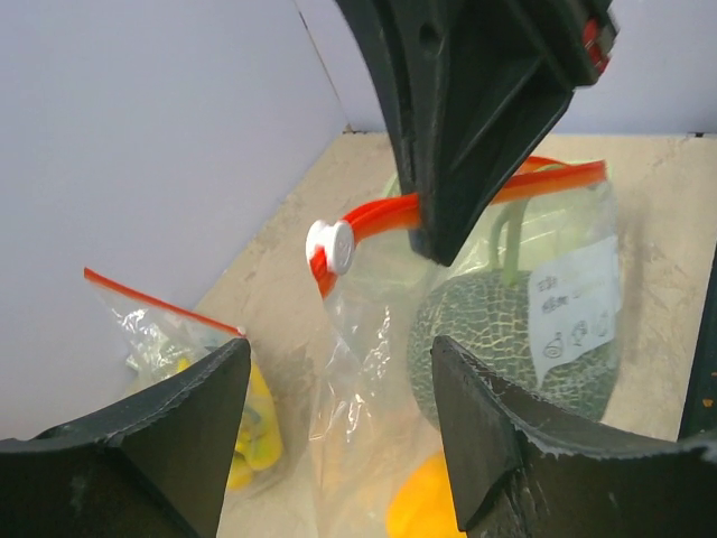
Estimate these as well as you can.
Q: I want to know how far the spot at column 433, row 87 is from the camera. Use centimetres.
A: 13.7 centimeters
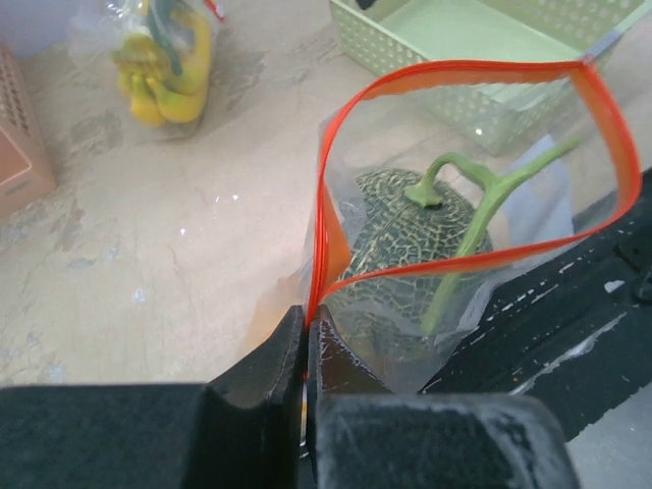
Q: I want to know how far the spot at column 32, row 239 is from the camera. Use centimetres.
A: 48.3 centimeters
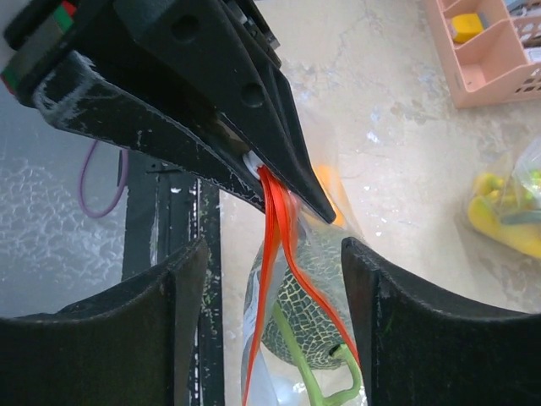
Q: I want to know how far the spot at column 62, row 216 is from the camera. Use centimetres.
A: 51.8 centimeters
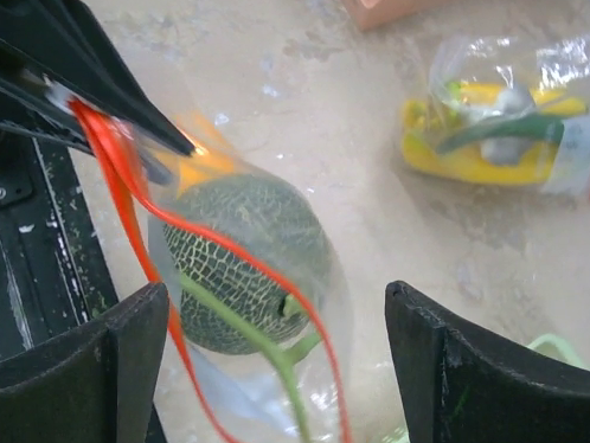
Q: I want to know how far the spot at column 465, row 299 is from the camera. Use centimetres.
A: 51.3 centimeters
